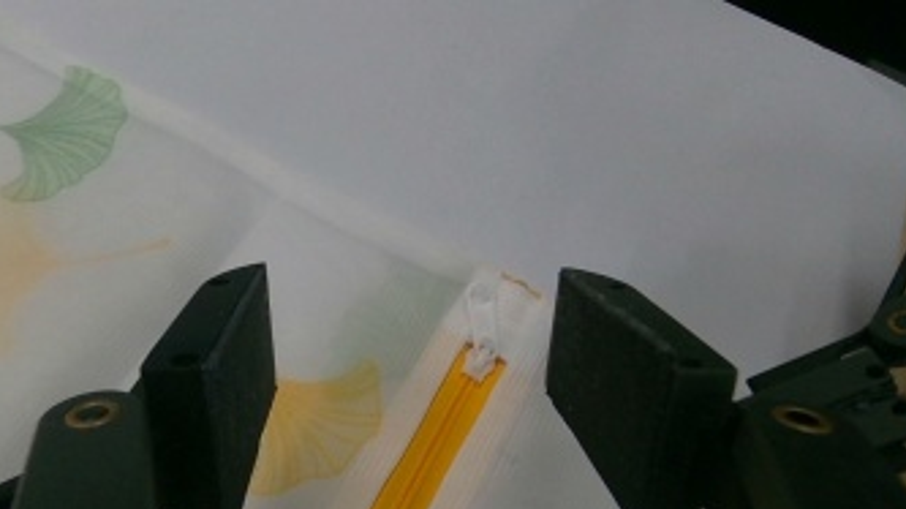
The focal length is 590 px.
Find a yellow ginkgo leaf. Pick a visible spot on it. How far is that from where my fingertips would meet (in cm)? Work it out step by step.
Where the fingertips would meet: pixel (399, 301), depth ≈ 10.8 cm
Yellow ginkgo leaf: pixel (327, 412), depth ≈ 14.9 cm
Forward = object depth - fingertip depth = 14.9 - 10.8 = 4.1 cm
Right of the fingertips ≈ -1.6 cm
Down from the fingertips ≈ 2.6 cm
Total distance = √(forward² + right² + down²) = √(4.1² + (-1.6)² + 2.6²) = 5.1 cm
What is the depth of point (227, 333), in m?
0.085
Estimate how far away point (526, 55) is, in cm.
23.3
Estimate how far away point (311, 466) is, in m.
0.142
